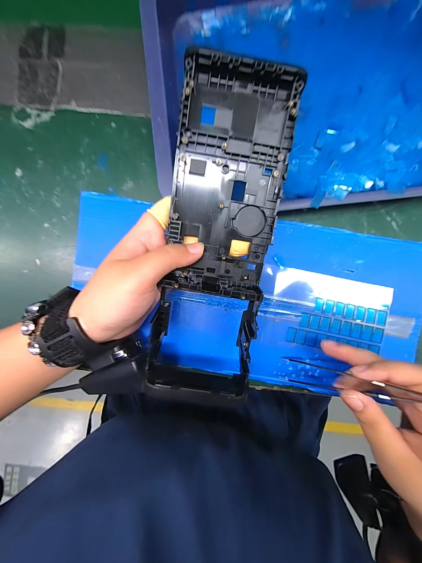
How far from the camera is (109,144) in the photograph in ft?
0.70

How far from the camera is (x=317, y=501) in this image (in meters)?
0.16

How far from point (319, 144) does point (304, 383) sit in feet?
0.74

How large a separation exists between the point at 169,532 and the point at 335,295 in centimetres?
20.5

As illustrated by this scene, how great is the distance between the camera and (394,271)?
0.20 meters

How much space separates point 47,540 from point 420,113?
401mm

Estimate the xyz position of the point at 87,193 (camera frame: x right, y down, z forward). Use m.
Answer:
(-0.118, -0.084, 0.207)

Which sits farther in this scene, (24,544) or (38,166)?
(38,166)

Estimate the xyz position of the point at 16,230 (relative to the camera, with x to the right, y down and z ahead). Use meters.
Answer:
(-0.195, -0.051, 0.217)

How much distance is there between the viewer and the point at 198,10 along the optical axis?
20.5cm

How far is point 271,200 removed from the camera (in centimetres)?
15.2

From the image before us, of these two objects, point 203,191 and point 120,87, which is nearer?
point 203,191

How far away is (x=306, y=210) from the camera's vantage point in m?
0.21

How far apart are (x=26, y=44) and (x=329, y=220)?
1.126ft

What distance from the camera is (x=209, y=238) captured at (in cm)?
16.0

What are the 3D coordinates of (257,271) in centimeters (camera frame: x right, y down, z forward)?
(3.5, -0.7, 16.6)

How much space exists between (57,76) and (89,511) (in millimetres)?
353

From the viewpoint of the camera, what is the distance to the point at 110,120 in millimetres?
213

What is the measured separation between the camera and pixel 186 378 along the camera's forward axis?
0.21m

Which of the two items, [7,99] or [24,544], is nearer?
[24,544]

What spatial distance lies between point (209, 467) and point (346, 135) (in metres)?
0.30
